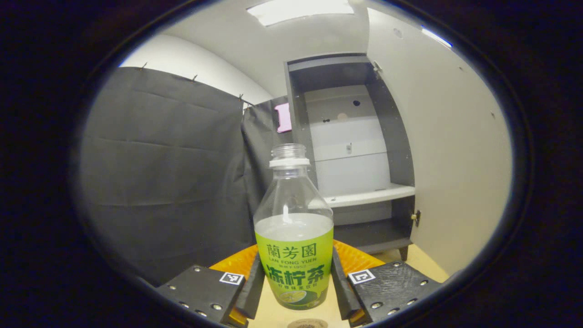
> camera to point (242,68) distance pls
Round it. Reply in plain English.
It's roughly 199 centimeters from the lens.
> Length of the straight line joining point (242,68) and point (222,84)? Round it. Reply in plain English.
roughly 80 centimeters
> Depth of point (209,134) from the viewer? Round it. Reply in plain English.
Roughly 102 centimeters from the viewpoint.
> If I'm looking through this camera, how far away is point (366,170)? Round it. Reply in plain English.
Depth: 67 centimeters.
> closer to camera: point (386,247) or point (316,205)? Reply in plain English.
Point (316,205) sits closer.
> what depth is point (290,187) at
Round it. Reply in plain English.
Somewhere near 10 centimeters.
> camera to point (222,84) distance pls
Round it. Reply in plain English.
Approximately 162 centimeters.
